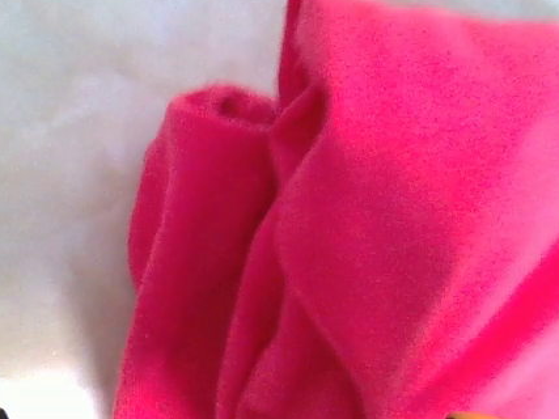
Q1. At what distance from the camera does the surface at (177, 5) appear in centimeters? Tell me briefly.
A1. 13.4 centimeters from the camera.

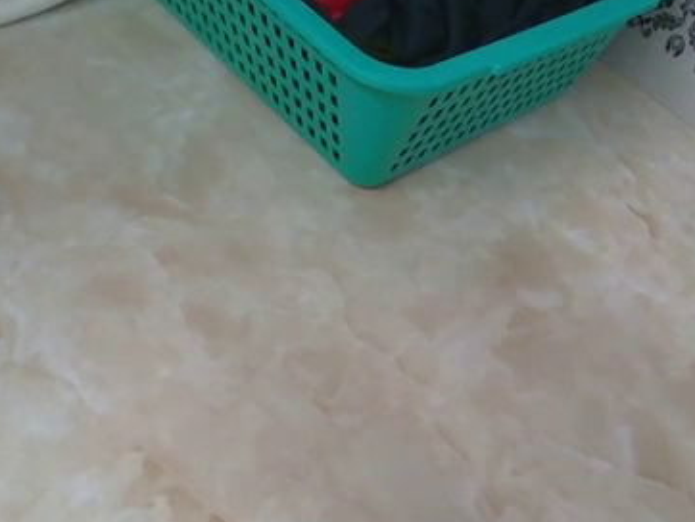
Q2. At what distance from the camera does the surface at (229, 290) appear in centimeters? Tell me briefly.
A2. 37.0 centimeters from the camera.

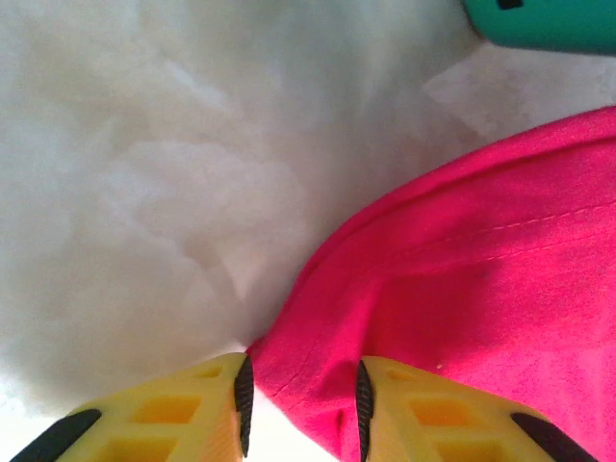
Q3. At what distance from the camera does the surface at (33, 149) appear in centimeters? Tell me briefly.
A3. 7.3 centimeters from the camera.

